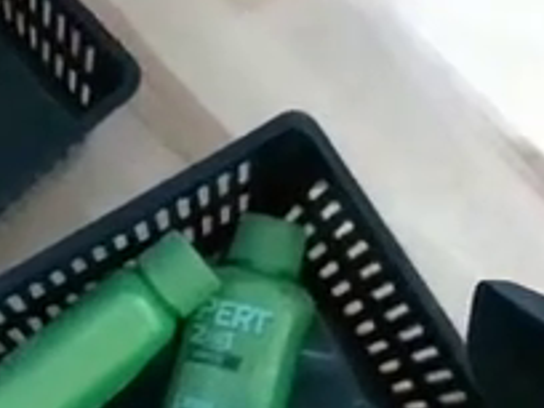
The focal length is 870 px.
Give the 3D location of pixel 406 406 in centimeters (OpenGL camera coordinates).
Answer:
(4.1, -6.3, -27.8)

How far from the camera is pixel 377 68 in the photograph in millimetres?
314

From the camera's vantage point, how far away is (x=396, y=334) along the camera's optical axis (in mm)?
262

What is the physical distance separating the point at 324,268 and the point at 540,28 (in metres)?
0.124

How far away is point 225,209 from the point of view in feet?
0.897

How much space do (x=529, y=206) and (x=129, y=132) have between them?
0.139m

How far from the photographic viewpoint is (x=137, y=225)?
24.3 cm

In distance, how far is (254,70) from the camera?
1.012ft

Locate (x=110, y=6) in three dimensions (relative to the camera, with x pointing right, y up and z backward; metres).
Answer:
(-0.059, 0.071, -0.307)

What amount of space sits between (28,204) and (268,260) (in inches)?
3.37

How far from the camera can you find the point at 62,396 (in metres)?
0.236

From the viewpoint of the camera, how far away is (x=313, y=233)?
275mm

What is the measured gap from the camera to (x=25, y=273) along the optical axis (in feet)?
0.748

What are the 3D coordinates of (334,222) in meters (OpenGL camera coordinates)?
(0.017, -0.005, -0.259)

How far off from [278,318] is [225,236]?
4.0cm

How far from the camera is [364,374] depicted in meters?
0.283

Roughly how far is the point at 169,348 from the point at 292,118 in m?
0.082
